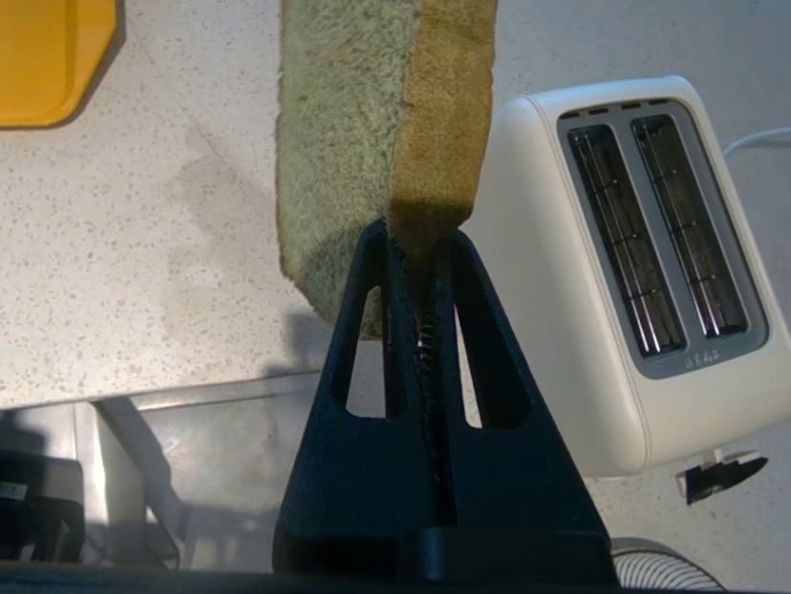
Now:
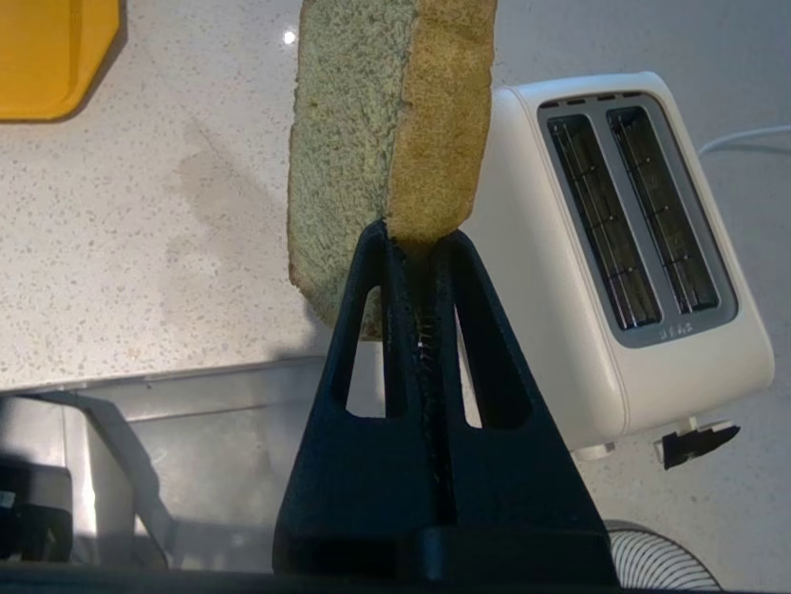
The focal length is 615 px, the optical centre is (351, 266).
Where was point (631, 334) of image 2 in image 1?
[654, 362]
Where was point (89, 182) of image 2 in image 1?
[87, 191]
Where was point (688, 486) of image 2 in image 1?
[708, 501]
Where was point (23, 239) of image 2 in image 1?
[20, 252]
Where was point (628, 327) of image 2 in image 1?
[650, 353]
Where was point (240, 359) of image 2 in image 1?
[245, 375]
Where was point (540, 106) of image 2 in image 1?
[561, 117]
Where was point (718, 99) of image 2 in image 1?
[747, 92]
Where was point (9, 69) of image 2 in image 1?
[3, 73]
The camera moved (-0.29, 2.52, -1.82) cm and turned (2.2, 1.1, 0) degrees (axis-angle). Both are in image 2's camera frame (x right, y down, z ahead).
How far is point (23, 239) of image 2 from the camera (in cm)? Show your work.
Match in image 1: (20, 252)
Lens distortion: small
Without the rotation = (20, 252) rotated by (-2.2, -1.1, 0) degrees = (5, 276)
Disparity in y = 276 - 239 = 37 px
Pixels from centre = 276 - 266 = 10 px
Depth = (focal length * move down - pixels from centre * move ahead) / disparity = (615 * 2.52 - 10 * (-1.82)) / 37 = (1549.8 - (-18.2)) / 37 = 1568 / 37 = 42.4 cm
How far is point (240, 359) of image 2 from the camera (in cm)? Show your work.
Match in image 1: (245, 375)
Lens distortion: small
Without the rotation = (245, 375) rotated by (-2.2, -1.1, 0) degrees = (232, 400)
Disparity in y = 400 - 359 = 41 px
Pixels from centre = 400 - 266 = 134 px
Depth = (focal length * move down - pixels from centre * move ahead) / disparity = (615 * 2.52 - 134 * (-1.82)) / 41 = (1549.8 - (-243.88)) / 41 = 1793.68 / 41 = 43.7 cm
